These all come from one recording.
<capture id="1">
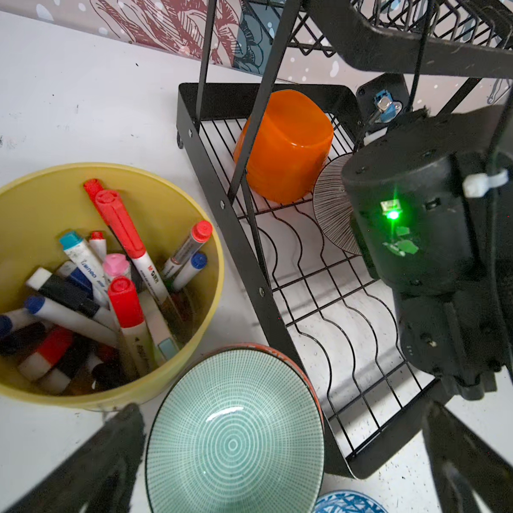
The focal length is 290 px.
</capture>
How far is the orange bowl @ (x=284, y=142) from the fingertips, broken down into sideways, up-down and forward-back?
right: 0.7 cm / up: 4.5 cm / forward: 26.6 cm

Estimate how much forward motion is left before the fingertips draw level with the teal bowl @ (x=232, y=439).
7.7 cm

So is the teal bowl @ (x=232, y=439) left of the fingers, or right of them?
left

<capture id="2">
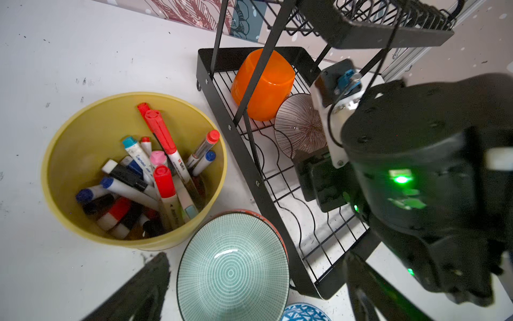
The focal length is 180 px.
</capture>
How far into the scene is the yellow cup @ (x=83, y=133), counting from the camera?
13.8 cm

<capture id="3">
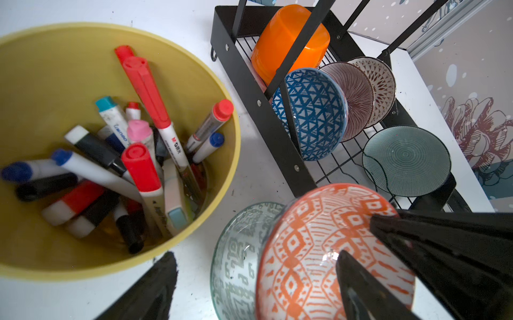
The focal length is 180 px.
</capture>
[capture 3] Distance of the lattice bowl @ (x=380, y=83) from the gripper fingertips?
31.9 cm

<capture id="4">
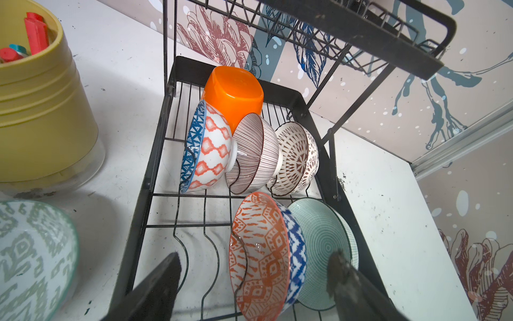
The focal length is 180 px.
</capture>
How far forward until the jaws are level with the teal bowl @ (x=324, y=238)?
8.9 cm

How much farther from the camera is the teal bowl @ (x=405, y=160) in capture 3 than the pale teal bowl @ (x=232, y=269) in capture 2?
8.0 cm

